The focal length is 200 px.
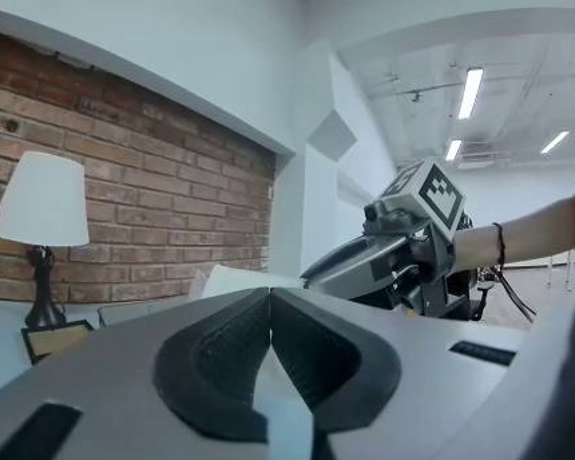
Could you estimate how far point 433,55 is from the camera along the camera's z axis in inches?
66.77

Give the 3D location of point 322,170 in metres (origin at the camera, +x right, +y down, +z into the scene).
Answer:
(0.208, -0.338, 1.118)

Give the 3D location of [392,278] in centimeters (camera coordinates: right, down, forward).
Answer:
(9.4, 4.6, 17.6)

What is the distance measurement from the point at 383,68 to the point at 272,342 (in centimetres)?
319.3

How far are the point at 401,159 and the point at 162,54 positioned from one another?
584.2 centimetres

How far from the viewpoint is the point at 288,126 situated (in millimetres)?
925

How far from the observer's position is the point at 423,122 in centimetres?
323.0

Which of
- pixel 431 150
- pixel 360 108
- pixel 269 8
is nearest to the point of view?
pixel 269 8

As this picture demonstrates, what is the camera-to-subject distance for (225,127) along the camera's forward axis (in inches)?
30.13

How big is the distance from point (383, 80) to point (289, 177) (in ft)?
8.573

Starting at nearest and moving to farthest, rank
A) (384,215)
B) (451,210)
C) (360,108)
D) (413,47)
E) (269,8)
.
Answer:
(451,210), (384,215), (269,8), (413,47), (360,108)

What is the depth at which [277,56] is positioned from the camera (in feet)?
2.684

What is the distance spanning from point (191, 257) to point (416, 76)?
3.459 m

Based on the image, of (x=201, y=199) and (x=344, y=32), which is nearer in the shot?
(x=201, y=199)

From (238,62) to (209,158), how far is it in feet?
1.375

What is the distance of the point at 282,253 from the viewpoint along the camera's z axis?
1.028 meters

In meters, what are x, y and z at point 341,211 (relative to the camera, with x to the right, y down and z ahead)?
(0.572, -0.181, 2.100)

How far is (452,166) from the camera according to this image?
15.189 feet

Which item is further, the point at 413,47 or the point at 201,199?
the point at 413,47

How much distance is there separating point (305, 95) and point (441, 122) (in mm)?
3982

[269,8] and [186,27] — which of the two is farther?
[269,8]

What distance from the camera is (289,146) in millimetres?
946

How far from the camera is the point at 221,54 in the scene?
21.41 inches
